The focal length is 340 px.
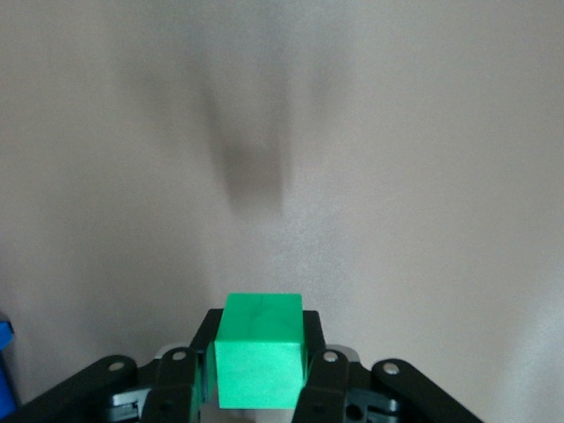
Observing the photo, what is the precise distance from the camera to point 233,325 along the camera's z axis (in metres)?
0.14

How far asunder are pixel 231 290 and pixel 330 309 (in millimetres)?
81

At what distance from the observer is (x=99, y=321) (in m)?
0.28

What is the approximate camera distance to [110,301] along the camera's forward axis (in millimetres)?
273

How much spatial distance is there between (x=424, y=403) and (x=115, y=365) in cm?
9.4

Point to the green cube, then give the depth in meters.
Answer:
[262,349], 0.127 meters

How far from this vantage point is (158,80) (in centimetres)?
21.3

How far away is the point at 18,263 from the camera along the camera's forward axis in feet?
0.85

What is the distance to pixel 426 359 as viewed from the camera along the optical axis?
0.29 metres

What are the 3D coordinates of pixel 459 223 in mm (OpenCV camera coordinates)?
(127, 6, 247)

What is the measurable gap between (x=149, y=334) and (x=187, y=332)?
1.26 inches

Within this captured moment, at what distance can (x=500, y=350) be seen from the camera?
0.948 ft

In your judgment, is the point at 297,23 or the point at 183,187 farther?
the point at 183,187

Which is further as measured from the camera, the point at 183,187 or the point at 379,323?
the point at 379,323

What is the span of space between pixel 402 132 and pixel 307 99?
66mm

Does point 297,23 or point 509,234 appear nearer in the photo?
point 297,23

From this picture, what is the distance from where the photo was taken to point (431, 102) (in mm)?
217

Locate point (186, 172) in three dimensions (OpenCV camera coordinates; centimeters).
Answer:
(-6.8, -3.0, 23.5)
